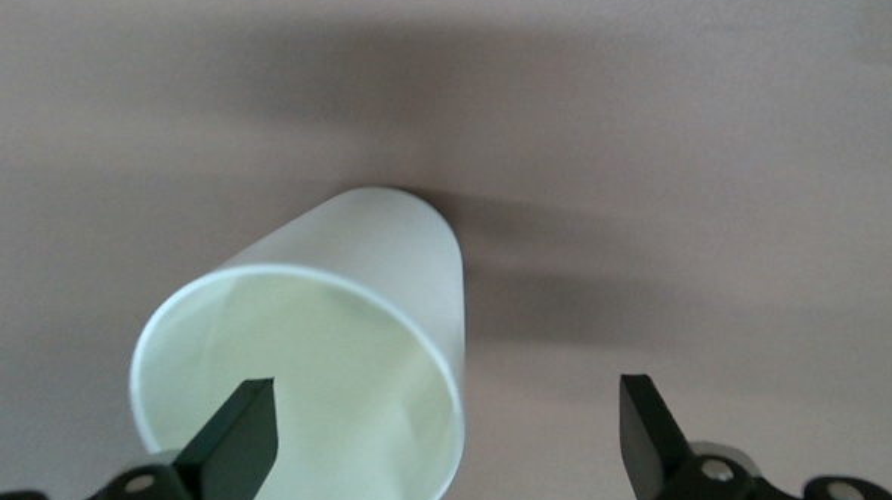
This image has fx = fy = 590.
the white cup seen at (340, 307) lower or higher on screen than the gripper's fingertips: higher
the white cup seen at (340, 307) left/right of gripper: left
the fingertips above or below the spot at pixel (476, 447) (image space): above
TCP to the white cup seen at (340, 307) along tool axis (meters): 0.041
